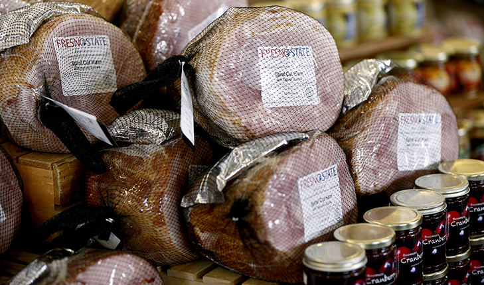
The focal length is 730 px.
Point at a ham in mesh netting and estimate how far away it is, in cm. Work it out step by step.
Position in the image: (271, 203)
Opposite edges: (194, 244), (346, 165)
Size in the image = √((346 - 194)² + (244 - 165)²) = 171 px
True size ≈ 21.8 cm
Depth = focal length · true size / size in the image = 730 · 21.8 / 171 = 93.1 cm
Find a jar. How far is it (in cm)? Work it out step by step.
Position in the image: (428, 224)
Opposite edges: (417, 189), (442, 268)
Size in the image = √((442 - 417)² + (268 - 189)²) = 83 px
True size ≈ 11.1 cm
Depth = focal length · true size / size in the image = 730 · 11.1 / 83 = 97.6 cm
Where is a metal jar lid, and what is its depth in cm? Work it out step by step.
Position in the image: (334, 256)
Opposite edges: (304, 256), (366, 257)
Size in the image = √((366 - 304)² + (257 - 256)²) = 62 px
True size ≈ 7.0 cm
Depth = focal length · true size / size in the image = 730 · 7.0 / 62 = 82.4 cm
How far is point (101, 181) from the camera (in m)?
0.996
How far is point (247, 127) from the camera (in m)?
0.964
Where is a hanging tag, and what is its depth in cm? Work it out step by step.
Position in the image: (186, 110)
Opposite edges: (182, 62), (192, 147)
Size in the image = √((192 - 182)² + (147 - 62)²) = 86 px
True size ≈ 10.8 cm
Depth = focal length · true size / size in the image = 730 · 10.8 / 86 = 91.7 cm
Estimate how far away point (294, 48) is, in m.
0.980
